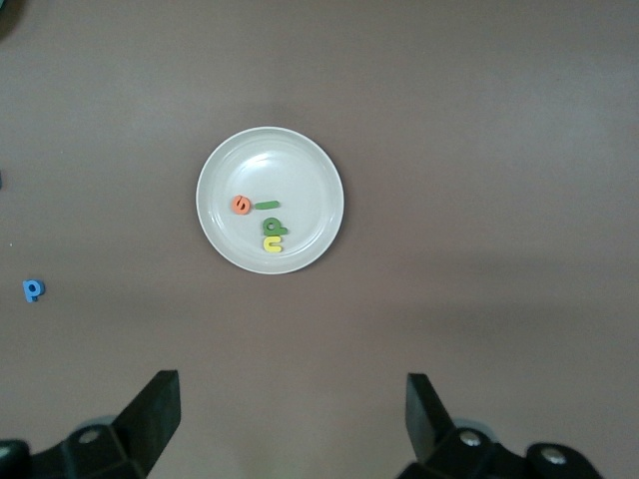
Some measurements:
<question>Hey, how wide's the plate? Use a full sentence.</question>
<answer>From the image, the width of the plate is estimated at 0.198 m.</answer>
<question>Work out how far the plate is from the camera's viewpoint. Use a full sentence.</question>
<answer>The plate lies at roughly 0.529 m from the camera.</answer>
